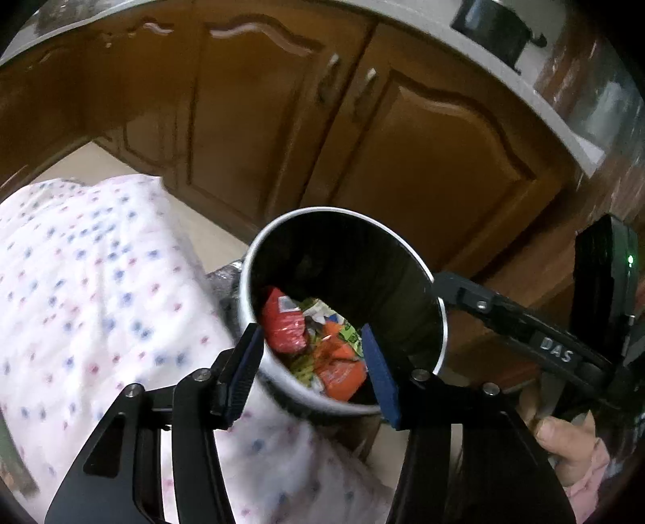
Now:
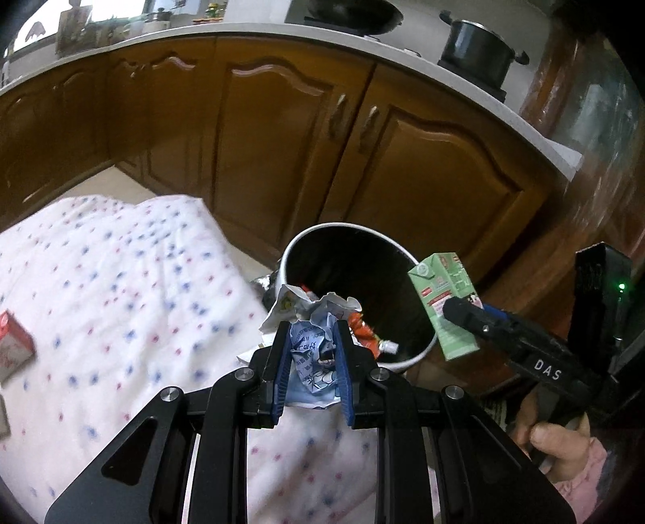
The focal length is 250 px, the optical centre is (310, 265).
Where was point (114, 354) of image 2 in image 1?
[56, 386]
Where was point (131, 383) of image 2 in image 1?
[76, 423]
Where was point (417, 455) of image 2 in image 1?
on the gripper
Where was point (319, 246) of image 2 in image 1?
[298, 235]
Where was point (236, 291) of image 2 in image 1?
[186, 304]
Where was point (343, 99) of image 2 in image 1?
[335, 61]
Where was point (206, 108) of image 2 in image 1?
[181, 74]
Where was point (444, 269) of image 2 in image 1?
moved
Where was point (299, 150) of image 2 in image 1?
[282, 118]
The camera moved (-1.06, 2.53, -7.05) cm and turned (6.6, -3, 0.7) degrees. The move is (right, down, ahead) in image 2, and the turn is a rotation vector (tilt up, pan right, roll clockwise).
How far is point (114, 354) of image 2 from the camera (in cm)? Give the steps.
Match in image 1: (56, 386)
Lens distortion: too large to triangulate
Estimated depth: about 16.3 cm
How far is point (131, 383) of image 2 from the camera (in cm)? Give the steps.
Match in image 1: (76, 423)
Lens distortion: too large to triangulate
Estimated depth: about 15.4 cm
